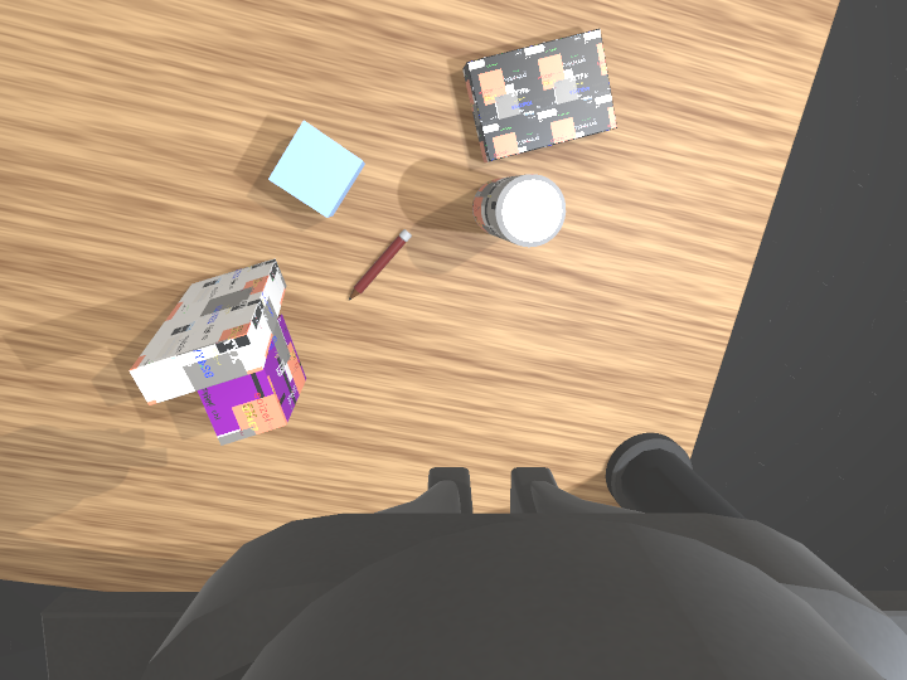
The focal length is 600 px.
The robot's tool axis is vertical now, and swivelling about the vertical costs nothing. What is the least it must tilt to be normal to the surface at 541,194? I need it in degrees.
0

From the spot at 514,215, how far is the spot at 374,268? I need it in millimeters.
171

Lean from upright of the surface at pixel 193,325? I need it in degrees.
11

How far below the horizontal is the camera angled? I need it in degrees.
75

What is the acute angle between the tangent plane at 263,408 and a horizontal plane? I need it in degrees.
0

